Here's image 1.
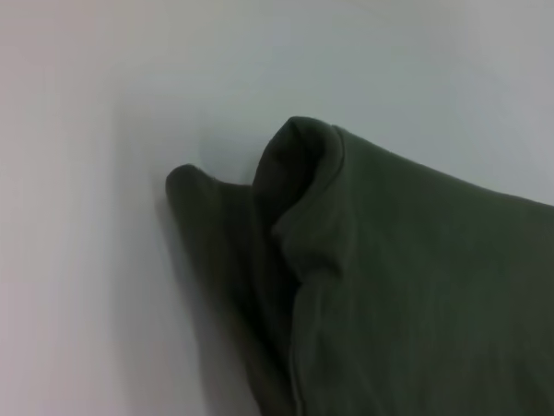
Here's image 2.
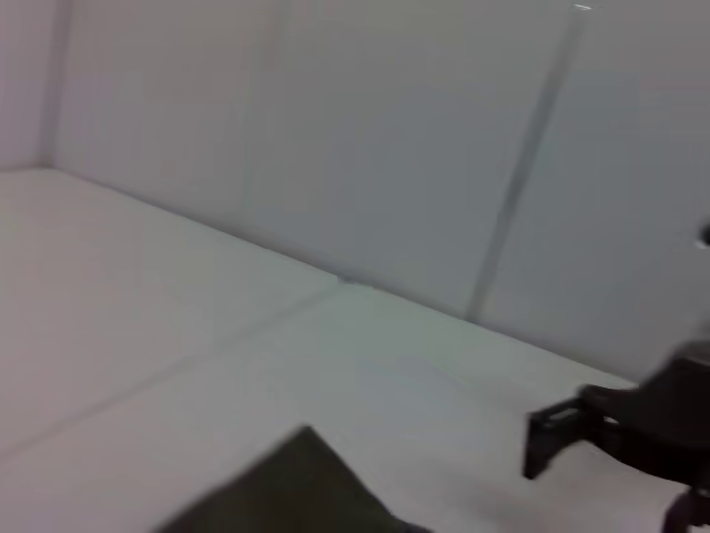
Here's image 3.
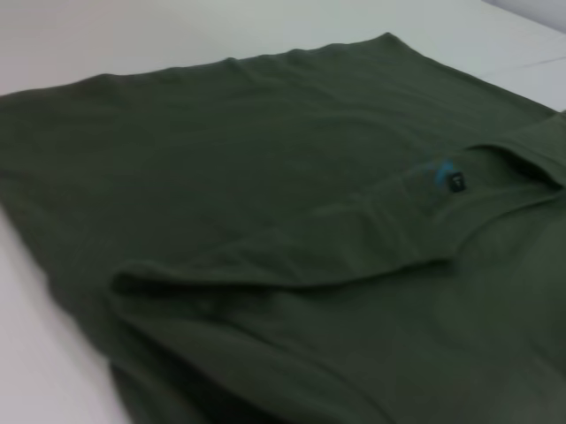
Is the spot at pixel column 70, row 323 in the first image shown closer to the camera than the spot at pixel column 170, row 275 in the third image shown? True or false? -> True
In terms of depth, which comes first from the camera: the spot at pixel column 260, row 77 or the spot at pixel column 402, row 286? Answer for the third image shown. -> The spot at pixel column 402, row 286
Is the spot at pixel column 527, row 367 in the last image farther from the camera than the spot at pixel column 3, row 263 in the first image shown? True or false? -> True
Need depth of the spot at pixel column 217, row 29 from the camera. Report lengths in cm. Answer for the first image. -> About 29.1 centimeters
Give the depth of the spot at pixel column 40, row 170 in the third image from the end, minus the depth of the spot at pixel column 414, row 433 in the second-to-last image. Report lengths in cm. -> -42.1 centimeters
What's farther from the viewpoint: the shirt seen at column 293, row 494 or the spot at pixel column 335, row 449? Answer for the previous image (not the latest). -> The spot at pixel column 335, row 449
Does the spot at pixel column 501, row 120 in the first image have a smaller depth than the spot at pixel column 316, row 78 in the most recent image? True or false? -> True
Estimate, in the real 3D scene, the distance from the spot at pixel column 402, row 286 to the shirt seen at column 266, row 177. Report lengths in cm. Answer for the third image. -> About 12.9 centimeters
